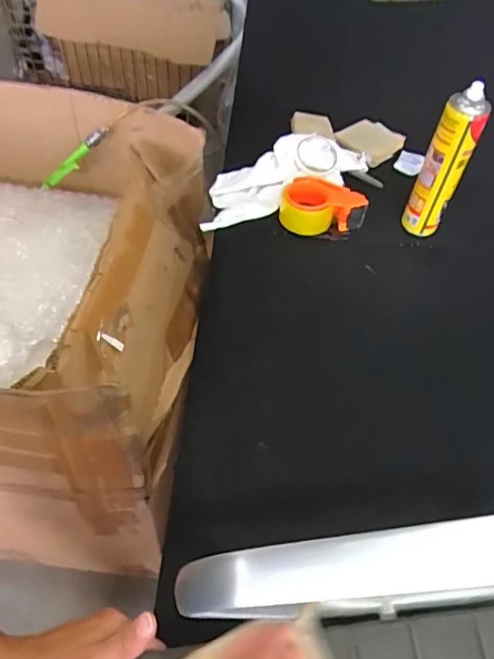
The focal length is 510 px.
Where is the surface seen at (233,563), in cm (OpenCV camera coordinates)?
(-0.6, 11.0, 23.8)

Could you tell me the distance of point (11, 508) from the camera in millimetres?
817

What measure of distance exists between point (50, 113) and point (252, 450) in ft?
2.460

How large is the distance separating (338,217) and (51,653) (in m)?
0.748

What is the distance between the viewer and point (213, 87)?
6.994 feet

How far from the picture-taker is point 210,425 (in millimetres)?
829

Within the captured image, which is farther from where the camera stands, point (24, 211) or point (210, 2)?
point (210, 2)

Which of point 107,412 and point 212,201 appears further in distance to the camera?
point 212,201

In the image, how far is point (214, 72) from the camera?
2082 millimetres

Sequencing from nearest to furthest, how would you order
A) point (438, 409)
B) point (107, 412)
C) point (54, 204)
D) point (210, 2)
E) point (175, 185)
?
point (107, 412), point (438, 409), point (175, 185), point (54, 204), point (210, 2)

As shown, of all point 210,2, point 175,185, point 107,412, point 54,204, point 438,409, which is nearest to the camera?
point 107,412

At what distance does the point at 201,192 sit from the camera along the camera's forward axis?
1.058 meters

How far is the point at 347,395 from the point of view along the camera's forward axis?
31.43 inches

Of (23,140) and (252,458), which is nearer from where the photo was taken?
(252,458)

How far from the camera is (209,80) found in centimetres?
212.4

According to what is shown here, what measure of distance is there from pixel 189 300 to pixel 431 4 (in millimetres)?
1445

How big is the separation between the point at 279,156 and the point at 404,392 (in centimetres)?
50.5

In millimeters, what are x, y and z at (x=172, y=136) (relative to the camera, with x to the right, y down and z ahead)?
(-140, -366, 958)

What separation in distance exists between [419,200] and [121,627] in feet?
2.590

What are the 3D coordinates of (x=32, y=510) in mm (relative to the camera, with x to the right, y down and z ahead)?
(-346, 293, 817)

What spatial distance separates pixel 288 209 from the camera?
91.8cm

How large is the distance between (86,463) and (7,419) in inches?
5.27

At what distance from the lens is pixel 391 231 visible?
0.941 metres
